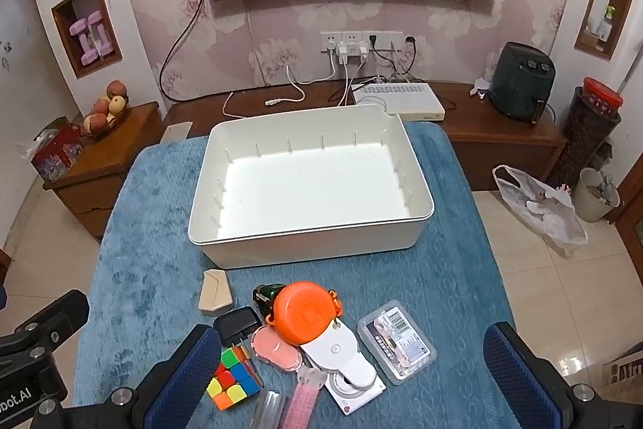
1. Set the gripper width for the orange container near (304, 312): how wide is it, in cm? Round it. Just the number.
7
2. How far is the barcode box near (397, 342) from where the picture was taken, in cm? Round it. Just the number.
34
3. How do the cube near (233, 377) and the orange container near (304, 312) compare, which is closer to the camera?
cube
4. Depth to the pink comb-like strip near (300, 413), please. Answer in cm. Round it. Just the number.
30
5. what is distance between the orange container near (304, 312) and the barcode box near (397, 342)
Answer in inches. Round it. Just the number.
4
